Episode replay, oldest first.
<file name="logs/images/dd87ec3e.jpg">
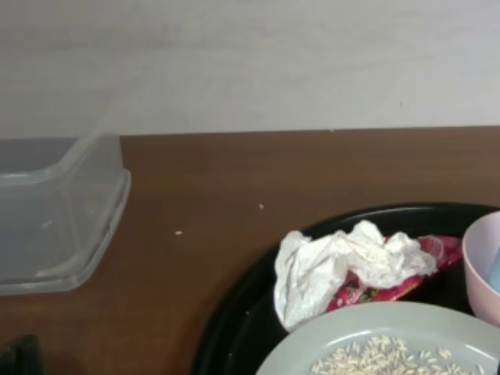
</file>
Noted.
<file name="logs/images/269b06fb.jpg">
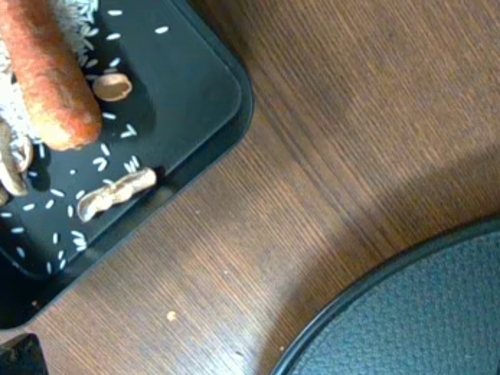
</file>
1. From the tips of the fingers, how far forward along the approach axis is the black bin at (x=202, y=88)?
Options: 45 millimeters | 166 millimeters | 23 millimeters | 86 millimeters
166 millimeters
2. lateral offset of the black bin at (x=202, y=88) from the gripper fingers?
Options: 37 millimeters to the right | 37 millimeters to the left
37 millimeters to the left
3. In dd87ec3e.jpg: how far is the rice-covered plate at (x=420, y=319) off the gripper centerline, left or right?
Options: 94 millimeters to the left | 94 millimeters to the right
94 millimeters to the right
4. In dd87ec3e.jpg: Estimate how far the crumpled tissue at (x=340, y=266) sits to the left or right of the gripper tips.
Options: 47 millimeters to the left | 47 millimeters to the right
47 millimeters to the right
